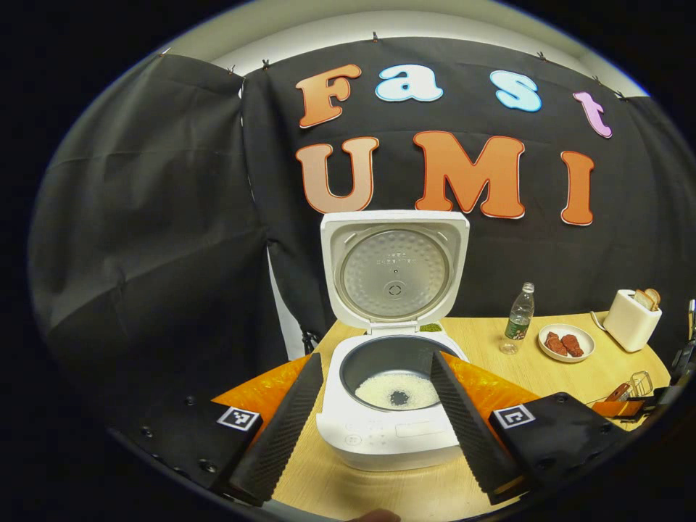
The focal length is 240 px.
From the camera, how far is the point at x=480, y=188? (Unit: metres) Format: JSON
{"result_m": 0.596}

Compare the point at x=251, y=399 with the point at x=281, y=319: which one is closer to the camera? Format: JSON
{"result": "point at x=251, y=399"}

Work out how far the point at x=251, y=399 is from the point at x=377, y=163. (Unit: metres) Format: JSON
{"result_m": 0.785}

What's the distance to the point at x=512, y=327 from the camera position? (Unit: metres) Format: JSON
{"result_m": 0.455}

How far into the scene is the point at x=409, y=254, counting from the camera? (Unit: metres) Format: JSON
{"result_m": 0.373}

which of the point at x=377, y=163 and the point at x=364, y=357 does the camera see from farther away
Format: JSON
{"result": "point at x=377, y=163"}

